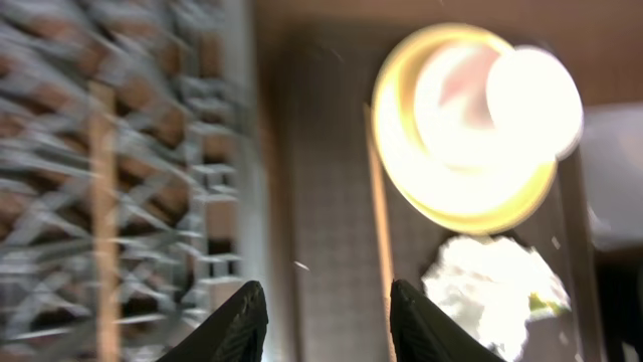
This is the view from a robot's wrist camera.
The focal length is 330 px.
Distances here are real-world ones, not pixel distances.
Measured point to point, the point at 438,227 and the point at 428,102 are 4.4 in apart.
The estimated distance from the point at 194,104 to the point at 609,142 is 16.2 in.
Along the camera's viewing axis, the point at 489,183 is 12.0 in out.
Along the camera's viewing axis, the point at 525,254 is 10.8 in out.
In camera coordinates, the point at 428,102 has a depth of 11.3 in.
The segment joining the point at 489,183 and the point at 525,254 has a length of 2.7 in.
